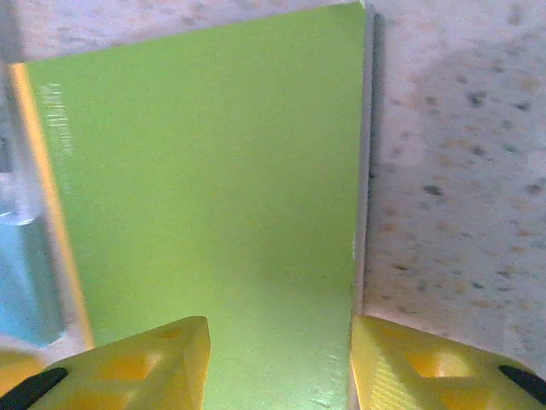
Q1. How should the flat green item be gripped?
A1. Gently, by its opposite edges.

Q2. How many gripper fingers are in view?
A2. Two gripper fingers are in view.

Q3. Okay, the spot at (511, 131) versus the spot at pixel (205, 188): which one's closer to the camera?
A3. The spot at (511, 131) is in front.

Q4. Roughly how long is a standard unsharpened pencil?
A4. A standard unsharpened pencil is about 19 centimetres long.

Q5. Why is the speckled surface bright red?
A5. The speckled surface isn't red; it's a pale greyish colour with darker specks.

